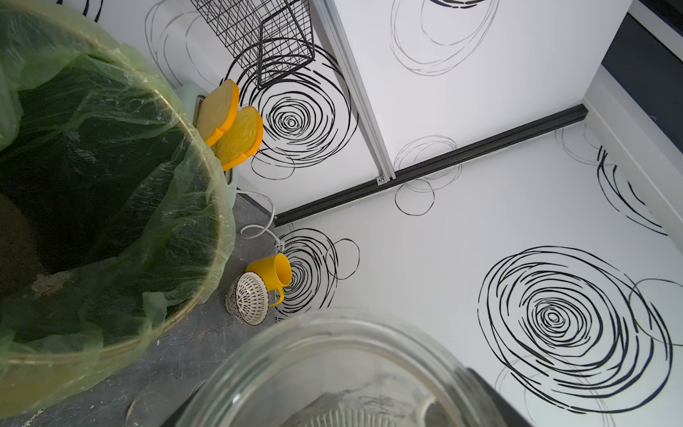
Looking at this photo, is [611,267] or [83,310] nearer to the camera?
[83,310]

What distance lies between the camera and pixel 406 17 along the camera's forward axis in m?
0.491

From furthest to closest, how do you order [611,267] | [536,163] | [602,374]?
[536,163] > [611,267] > [602,374]

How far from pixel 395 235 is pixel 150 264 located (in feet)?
2.040

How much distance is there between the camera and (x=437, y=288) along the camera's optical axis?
0.678m

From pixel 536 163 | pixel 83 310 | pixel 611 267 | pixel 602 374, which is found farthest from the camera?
pixel 536 163

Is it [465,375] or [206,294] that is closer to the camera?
[465,375]

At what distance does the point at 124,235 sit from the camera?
11.40 inches

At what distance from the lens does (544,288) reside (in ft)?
1.944

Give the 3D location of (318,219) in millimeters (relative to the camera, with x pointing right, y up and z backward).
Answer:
(-79, -22, -914)

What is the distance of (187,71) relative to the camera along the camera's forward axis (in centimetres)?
52.4

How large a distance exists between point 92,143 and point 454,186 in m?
0.773

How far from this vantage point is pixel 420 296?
68.4 cm

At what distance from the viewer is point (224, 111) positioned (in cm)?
41.7

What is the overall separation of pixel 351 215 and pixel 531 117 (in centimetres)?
56.6

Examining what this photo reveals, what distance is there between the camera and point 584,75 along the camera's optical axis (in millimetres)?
654

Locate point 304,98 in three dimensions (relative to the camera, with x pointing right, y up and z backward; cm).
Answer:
(-8.2, 24.1, -60.6)

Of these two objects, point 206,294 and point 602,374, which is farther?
point 602,374

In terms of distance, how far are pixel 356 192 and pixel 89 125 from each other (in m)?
0.682

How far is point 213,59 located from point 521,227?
77.5cm

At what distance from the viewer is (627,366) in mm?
489

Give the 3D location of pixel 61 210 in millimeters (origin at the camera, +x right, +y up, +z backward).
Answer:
(-319, 2, -302)

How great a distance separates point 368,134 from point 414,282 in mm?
383
